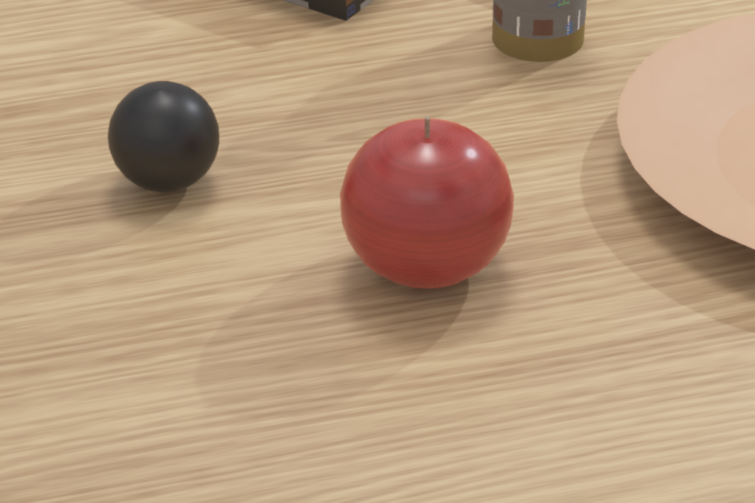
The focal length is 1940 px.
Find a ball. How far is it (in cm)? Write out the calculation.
Location: (163, 136)
Edge pixels: (108, 136), (219, 136)
Apparent span = 219 − 108 = 111 px
Real span ≈ 5.6 cm
Distance = focal length × real span / apparent span = 1940 × 5.6 / 111 = 97.9 cm
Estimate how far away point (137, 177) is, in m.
0.973
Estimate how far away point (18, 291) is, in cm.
93.2
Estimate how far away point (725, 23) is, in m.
1.085
